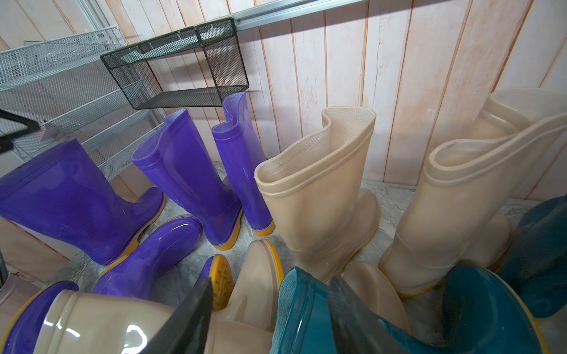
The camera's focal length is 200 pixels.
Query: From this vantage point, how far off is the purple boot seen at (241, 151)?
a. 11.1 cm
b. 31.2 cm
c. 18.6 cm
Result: b
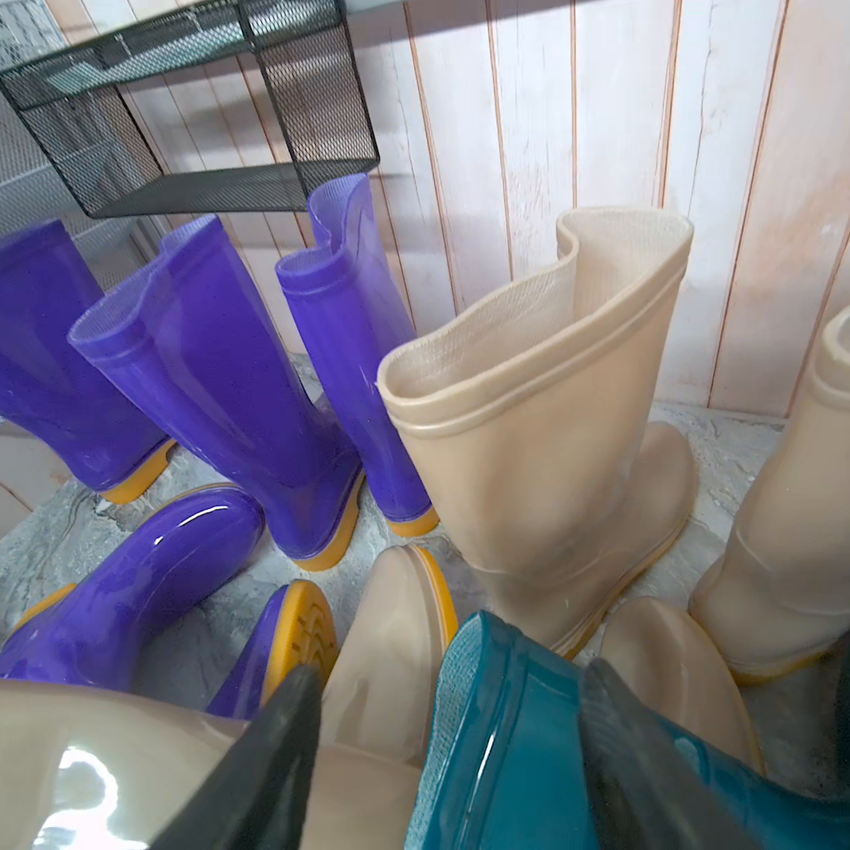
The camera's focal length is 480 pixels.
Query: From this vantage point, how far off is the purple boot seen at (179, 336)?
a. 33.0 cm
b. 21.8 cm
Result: a
